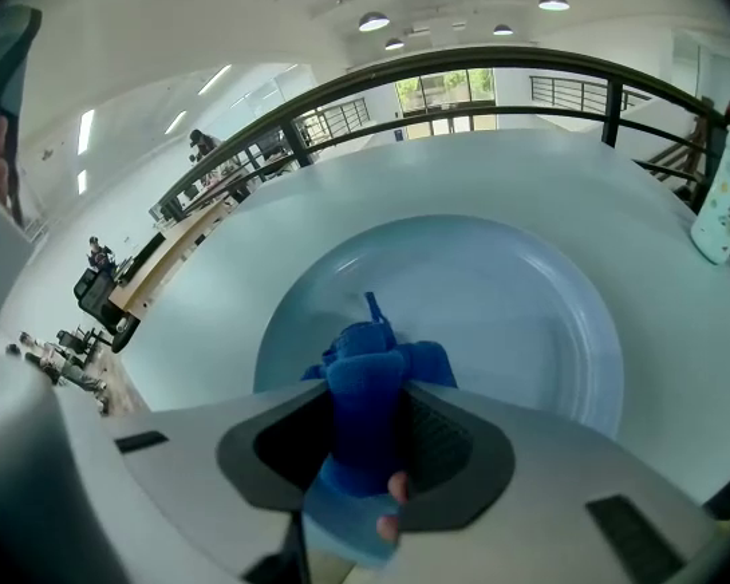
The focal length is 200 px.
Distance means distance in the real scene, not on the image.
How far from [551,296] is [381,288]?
0.14 m

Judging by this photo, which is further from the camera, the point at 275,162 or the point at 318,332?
the point at 275,162

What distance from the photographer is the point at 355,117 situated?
14.182 feet

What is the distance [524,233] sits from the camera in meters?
0.13

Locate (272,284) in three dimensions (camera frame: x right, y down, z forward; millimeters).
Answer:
(-121, -9, 249)

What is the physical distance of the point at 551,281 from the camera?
11.8cm

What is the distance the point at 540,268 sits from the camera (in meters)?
0.12

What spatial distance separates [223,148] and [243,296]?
3.591 ft

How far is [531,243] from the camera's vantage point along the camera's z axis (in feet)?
0.43

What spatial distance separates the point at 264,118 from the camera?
2.140ft

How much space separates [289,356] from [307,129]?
17.186 ft

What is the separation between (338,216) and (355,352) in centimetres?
26.0

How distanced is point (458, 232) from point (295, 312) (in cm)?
16.7

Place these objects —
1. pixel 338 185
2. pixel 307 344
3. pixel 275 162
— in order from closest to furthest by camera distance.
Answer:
pixel 307 344
pixel 338 185
pixel 275 162

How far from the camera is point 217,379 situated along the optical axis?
178 millimetres

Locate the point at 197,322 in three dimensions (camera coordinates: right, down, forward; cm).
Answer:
(-25.4, 5.0, 25.4)

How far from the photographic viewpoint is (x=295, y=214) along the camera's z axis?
1.211 feet

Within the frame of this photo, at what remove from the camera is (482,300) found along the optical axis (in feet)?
0.47

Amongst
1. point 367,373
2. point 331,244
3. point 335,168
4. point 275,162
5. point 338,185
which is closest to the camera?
point 367,373

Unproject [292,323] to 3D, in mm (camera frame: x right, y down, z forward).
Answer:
(-63, 28, 170)

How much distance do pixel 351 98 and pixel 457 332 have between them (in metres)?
6.62
